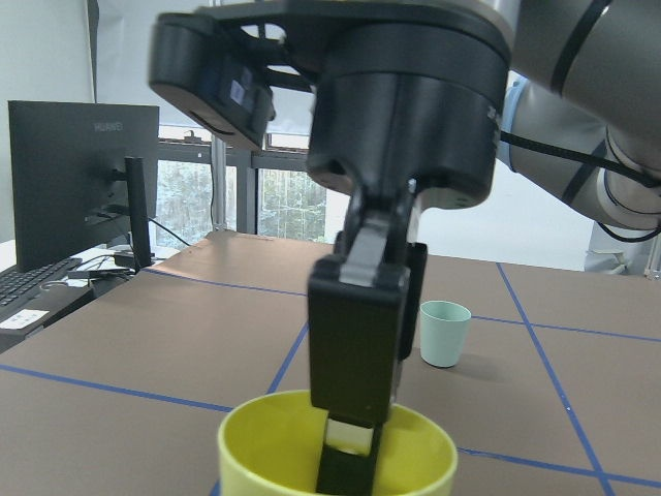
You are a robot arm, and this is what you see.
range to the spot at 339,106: 15 centimetres.
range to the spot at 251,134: 21 centimetres.
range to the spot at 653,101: 24 centimetres.
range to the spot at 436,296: 102 centimetres.
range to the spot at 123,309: 85 centimetres.
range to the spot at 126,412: 58 centimetres.
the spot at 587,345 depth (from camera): 84 centimetres.
